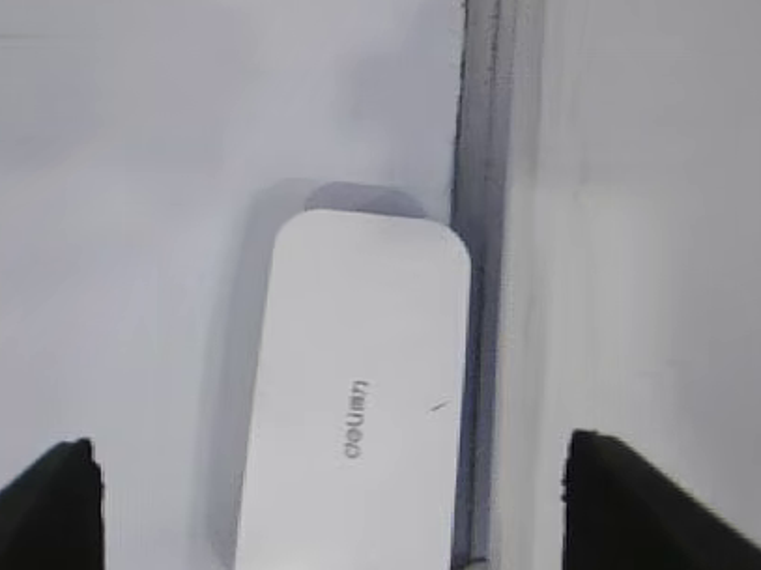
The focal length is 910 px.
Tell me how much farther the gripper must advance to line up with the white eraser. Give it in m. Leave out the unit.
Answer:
0.130
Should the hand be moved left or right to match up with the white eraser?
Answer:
right
